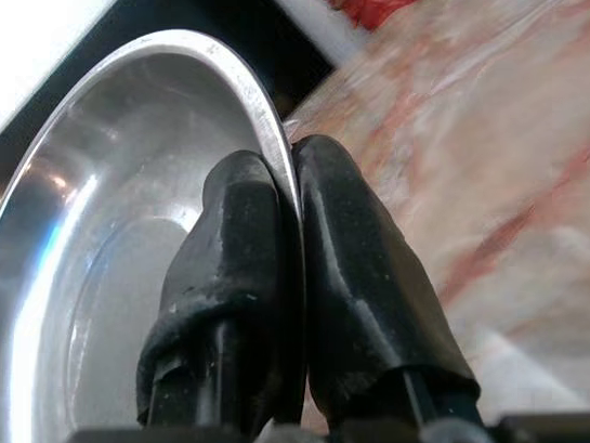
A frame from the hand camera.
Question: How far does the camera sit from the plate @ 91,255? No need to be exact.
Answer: Approx. 0.19 meters

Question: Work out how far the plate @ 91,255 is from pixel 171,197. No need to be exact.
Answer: Approx. 0.06 meters

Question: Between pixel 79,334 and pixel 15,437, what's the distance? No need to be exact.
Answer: Approx. 0.05 meters

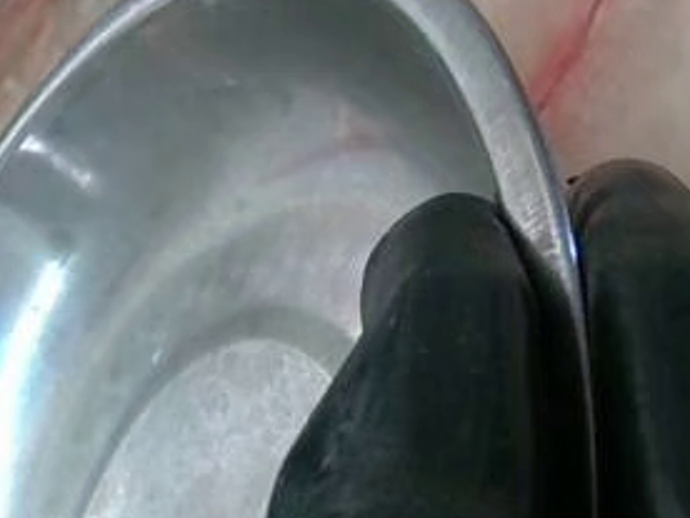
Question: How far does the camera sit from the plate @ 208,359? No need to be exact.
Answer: Approx. 0.18 meters

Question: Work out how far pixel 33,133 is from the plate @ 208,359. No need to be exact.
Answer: Approx. 0.06 meters

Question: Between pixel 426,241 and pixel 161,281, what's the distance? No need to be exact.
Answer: Approx. 0.12 meters

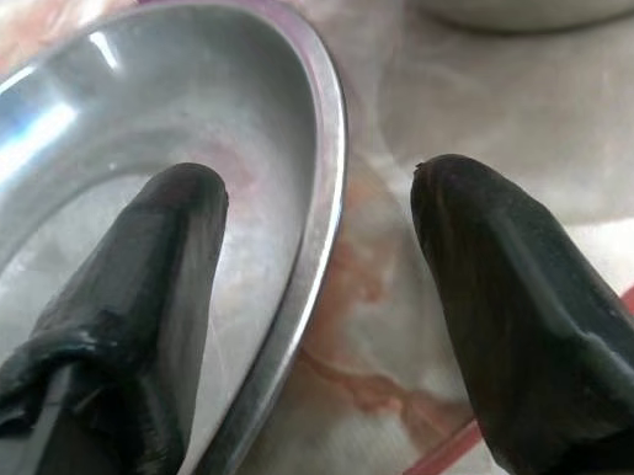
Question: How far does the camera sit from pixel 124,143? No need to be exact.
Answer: Approx. 0.18 meters

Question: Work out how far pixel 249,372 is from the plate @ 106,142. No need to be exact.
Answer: Approx. 0.14 meters

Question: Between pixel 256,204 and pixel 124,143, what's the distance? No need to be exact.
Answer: Approx. 0.07 meters

